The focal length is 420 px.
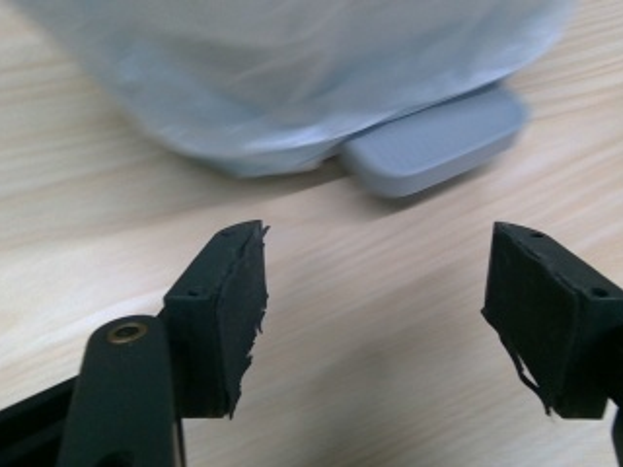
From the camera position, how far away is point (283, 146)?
132mm

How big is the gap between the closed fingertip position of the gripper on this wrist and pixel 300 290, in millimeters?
36

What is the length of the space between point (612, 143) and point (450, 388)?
0.448 feet

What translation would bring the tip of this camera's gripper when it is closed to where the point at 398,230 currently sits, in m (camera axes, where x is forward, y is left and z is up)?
(0.039, -0.013, 0.009)

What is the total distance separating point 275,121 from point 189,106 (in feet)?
0.079

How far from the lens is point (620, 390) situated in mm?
63

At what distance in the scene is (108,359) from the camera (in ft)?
0.205

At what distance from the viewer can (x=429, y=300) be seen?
0.446 feet

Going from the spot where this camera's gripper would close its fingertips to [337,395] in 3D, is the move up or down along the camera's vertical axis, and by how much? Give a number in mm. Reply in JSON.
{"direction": "down", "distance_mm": 39}

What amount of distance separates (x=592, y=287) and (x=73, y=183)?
17.1 cm

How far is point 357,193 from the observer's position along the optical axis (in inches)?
6.35

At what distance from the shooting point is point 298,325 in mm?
132

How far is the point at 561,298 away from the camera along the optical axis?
0.226ft

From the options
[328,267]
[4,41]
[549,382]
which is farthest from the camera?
[4,41]

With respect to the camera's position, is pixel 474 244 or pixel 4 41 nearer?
pixel 474 244

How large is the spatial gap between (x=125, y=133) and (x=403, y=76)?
0.384ft

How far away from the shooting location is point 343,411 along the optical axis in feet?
0.387

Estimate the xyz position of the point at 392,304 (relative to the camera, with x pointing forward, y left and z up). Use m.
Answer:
(0.136, -0.026, -0.023)

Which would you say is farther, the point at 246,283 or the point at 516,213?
the point at 516,213

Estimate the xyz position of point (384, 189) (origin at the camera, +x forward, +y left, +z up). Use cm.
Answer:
(13.7, -2.4, 1.4)

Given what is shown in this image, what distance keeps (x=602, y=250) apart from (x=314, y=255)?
4.12 inches

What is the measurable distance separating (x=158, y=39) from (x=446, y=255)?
0.108m

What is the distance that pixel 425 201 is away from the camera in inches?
6.24

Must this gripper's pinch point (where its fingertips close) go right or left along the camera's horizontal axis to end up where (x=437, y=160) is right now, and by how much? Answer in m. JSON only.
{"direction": "right", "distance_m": 0.022}

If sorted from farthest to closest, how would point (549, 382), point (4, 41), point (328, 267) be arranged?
1. point (4, 41)
2. point (328, 267)
3. point (549, 382)

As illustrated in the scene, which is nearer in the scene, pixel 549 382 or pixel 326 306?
pixel 549 382

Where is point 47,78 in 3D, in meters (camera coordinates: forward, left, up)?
(0.202, 0.120, 0.071)
